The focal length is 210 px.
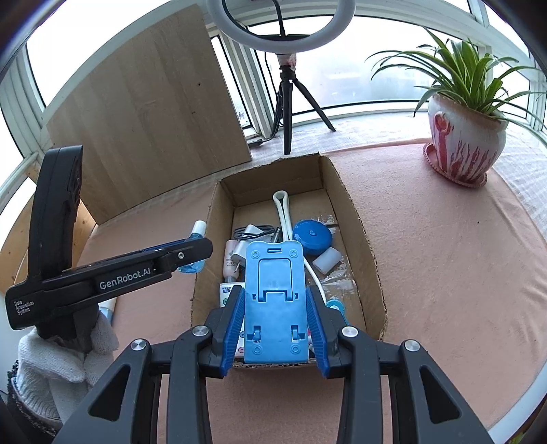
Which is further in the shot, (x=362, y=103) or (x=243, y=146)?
(x=362, y=103)

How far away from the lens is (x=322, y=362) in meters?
0.070

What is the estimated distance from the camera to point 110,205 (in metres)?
0.482

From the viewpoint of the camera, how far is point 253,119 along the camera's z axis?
0.481 m

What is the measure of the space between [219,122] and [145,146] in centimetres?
19.1

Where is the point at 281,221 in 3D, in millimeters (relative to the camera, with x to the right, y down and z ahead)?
(9, -20, 283)

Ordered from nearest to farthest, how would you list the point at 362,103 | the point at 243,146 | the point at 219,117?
1. the point at 219,117
2. the point at 243,146
3. the point at 362,103

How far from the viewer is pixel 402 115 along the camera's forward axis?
45.3 cm

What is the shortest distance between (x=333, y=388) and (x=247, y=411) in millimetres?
92

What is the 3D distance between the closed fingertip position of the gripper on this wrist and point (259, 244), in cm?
3.4

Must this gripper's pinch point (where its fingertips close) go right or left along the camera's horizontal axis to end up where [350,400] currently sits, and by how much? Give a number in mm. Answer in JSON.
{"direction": "right", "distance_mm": 21}

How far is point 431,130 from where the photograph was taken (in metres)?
0.264

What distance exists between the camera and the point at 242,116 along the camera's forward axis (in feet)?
1.695

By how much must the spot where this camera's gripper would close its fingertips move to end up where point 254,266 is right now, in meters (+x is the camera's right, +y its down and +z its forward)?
(-0.013, -0.018, 0.000)

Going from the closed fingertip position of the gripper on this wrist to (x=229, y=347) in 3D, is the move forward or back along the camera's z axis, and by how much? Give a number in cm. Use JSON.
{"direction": "back", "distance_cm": 5.2}

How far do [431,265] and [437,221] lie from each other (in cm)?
7.7

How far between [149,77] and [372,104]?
59.1 centimetres

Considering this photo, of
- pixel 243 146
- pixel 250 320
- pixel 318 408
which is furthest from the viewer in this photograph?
pixel 243 146

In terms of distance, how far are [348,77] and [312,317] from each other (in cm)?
61.5

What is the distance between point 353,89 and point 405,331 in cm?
59.7

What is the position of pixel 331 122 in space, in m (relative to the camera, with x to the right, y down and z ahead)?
(0.152, -0.305, 0.489)

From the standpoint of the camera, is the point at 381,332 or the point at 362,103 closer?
the point at 381,332

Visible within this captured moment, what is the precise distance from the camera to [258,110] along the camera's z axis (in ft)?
1.480

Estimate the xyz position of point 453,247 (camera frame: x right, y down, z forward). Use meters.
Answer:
(0.239, 0.015, 0.206)

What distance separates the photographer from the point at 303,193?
1.078ft

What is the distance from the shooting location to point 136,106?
0.330 m

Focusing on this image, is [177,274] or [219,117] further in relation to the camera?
[219,117]
